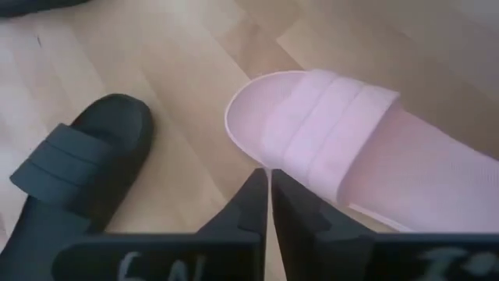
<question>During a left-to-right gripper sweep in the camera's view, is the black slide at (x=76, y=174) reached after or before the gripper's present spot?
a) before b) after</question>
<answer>a)</answer>
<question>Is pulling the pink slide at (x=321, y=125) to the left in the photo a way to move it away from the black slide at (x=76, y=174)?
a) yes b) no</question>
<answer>b)</answer>
